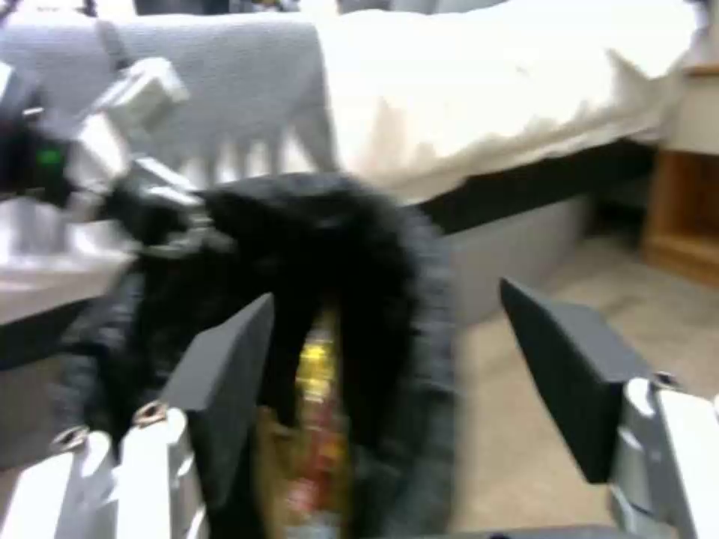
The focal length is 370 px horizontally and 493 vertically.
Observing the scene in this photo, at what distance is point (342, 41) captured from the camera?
627 mm

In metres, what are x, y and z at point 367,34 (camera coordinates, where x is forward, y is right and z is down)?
(0.651, 0.014, -0.308)

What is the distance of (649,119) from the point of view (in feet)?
3.199

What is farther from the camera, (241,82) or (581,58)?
(581,58)

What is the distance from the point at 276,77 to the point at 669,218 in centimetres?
123.2

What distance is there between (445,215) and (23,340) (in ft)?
2.550

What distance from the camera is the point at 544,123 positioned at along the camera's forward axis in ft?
2.732

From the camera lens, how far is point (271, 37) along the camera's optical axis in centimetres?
58.5

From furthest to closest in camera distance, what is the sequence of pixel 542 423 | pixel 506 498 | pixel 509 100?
pixel 509 100 > pixel 542 423 > pixel 506 498

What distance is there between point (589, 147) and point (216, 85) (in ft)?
2.993

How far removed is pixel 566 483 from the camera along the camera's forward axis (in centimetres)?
57.7

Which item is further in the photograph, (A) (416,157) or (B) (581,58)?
(B) (581,58)

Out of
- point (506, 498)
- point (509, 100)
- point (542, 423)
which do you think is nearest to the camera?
point (506, 498)

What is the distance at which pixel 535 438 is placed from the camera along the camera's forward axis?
2.140ft

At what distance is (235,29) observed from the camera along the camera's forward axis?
1.852 ft

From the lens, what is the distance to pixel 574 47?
87.1 cm

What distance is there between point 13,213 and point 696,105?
1451 millimetres

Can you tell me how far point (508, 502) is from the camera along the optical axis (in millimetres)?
559

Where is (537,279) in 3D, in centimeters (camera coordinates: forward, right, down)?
(106.6, 51.5, 3.0)

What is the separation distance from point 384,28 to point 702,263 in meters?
1.041

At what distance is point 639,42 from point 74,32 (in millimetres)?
1115

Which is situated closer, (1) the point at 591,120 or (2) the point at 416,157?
(2) the point at 416,157

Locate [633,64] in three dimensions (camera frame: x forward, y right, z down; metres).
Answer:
(0.869, 0.652, -0.359)
